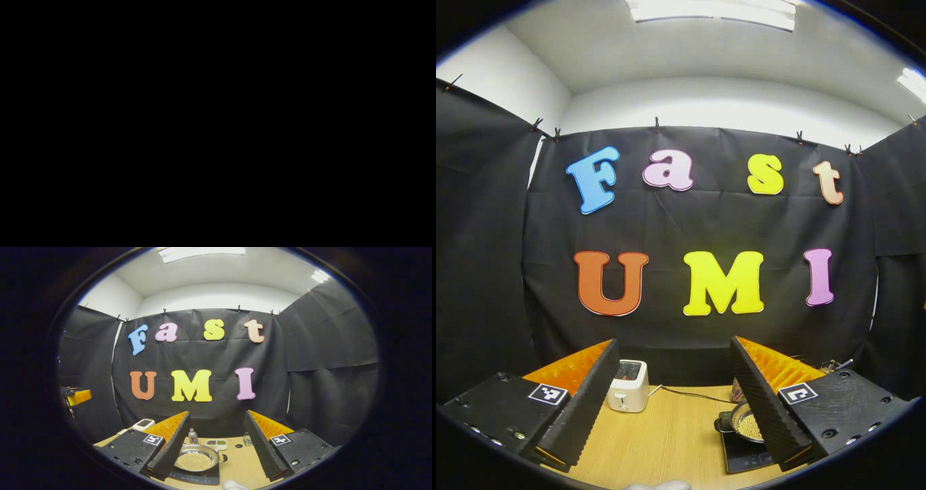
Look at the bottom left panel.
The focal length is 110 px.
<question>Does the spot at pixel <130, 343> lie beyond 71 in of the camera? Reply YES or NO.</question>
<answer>NO</answer>
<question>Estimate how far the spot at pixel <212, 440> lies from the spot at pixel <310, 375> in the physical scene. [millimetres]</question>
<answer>~980 mm</answer>
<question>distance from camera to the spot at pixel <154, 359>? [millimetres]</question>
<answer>~921 mm</answer>
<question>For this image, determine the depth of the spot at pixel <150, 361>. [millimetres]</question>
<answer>~915 mm</answer>
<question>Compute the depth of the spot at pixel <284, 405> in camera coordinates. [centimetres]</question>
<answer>~82.8 cm</answer>
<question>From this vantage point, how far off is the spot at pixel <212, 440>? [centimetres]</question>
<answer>~71.5 cm</answer>
